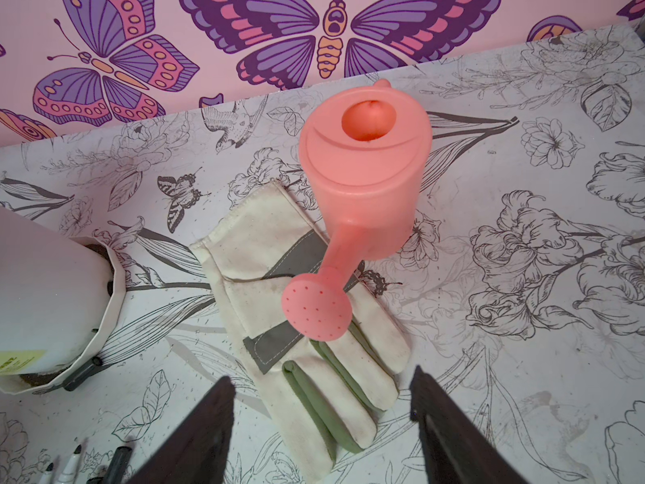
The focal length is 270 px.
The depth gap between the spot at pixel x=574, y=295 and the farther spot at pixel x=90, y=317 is 5.9 centimeters.
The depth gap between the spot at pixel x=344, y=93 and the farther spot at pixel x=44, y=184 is 21.8 centimeters.
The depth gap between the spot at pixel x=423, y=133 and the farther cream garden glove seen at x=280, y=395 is 6.1 centimeters.
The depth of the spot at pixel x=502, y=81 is 33.4 centimeters.
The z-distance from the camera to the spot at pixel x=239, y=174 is 35.9 centimeters.
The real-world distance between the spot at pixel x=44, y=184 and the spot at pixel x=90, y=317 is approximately 28.7 centimeters.
